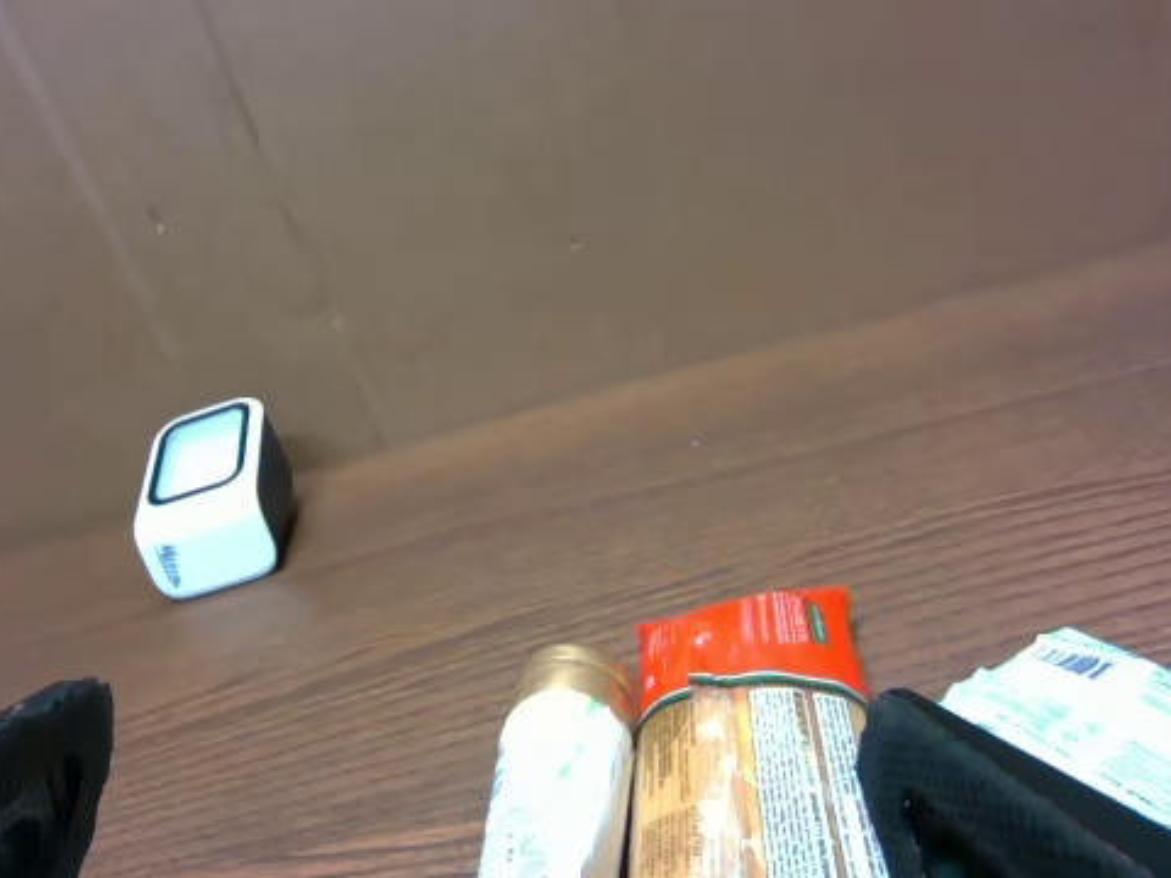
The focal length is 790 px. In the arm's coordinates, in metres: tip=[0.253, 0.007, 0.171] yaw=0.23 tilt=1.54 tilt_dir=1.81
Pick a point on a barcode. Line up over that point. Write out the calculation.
Barcode: at (1086, 667)
Spot straight below the gripper: below the image
Error right in the image ≈ 0.158 m
Error up in the image ≈ 0.135 m
Image right, in the arm's axes = (cos(yaw), sin(yaw)) = (cos(0.23), sin(0.23)) = (0.974, 0.228)
Image up, in the arm's axes = (-sin(yaw), cos(yaw)) = (-0.228, 0.974)
Move = error right × image right + error up × image up = 0.158 × (0.974, 0.228) + 0.135 × (-0.228, 0.974) = (0.123, 0.168) m
Target = tip + move = (0.253, 0.007) + (0.123, 0.168) = (0.376, 0.175) m
Distance to move = √(0.123² + 0.168²) = 0.208 m
Lined up before moving (within 0.02 m)? 0.208 ≥ 0.02, so no
